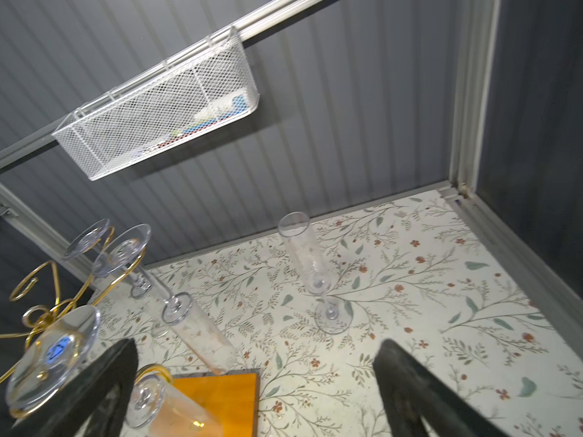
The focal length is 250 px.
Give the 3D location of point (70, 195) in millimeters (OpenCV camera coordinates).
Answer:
(-656, -63, 636)

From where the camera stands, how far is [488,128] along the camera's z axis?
1.774 feet

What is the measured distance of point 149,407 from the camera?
0.743 feet

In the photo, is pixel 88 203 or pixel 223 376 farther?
pixel 88 203

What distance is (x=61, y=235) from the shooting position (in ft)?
2.397

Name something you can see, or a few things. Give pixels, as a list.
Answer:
- wine glass (309, 260)
- rack (44, 314)

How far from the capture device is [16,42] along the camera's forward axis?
40.7 centimetres

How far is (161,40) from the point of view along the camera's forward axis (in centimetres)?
43.4

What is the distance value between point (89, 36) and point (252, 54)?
1.046 ft

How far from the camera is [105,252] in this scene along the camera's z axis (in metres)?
0.255

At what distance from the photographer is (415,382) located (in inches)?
3.09

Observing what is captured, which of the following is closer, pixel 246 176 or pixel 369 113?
pixel 369 113

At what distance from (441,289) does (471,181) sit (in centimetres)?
30.4

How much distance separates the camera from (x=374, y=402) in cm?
38.8

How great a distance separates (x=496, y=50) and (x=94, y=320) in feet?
2.193

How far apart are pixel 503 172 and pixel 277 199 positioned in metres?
0.473

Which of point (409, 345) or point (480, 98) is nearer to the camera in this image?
point (409, 345)

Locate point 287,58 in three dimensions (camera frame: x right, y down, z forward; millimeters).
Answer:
(-11, -294, 476)
